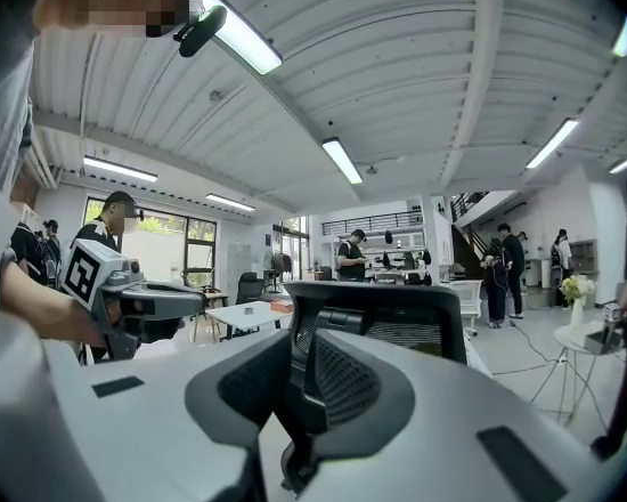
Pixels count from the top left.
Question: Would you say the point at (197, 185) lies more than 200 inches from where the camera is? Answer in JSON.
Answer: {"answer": false}

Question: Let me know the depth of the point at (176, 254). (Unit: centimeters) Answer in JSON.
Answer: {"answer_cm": 382.9}

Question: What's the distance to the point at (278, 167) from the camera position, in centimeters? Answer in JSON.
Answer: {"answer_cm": 280.7}

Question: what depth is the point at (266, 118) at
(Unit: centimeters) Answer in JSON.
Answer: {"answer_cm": 168.1}

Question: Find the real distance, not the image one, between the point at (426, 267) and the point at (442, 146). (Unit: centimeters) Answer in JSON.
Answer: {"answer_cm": 227.9}

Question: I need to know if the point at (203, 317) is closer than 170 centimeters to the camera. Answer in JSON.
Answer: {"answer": false}

